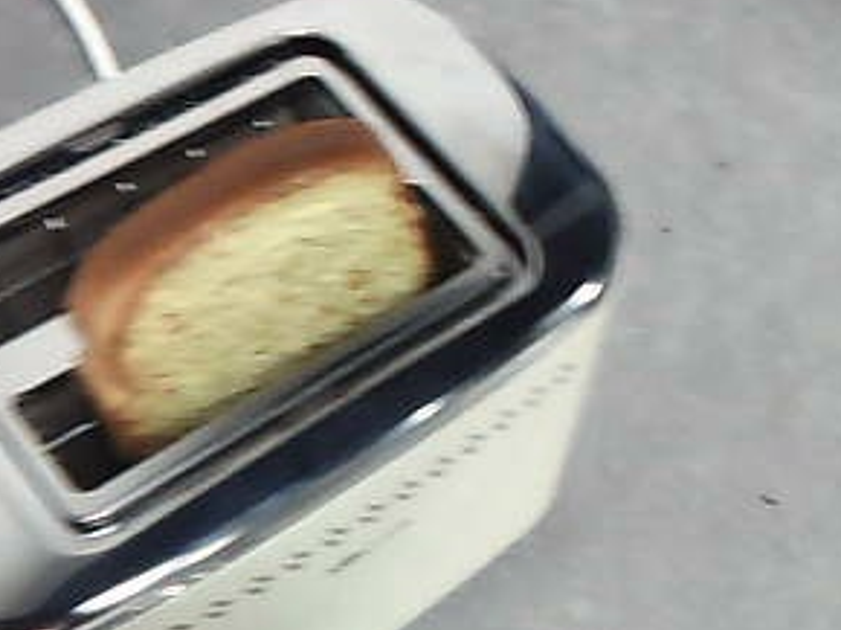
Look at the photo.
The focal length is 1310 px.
**Question:** After a left-right mirror of this image, would the toaster sit in the right or left half?
**Answer:** Right

**Question:** Would a person facing the camera need to reach to their left to get the toaster?
**Answer:** No

